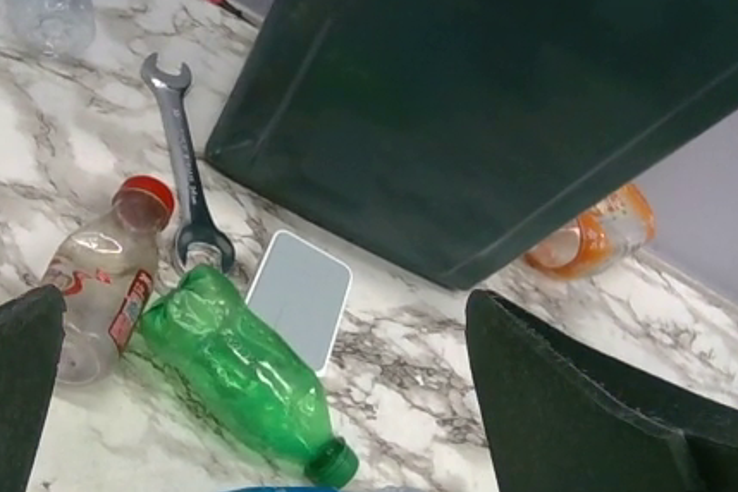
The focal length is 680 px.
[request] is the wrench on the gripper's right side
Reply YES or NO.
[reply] NO.
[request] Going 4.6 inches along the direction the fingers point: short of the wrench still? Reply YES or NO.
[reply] YES.
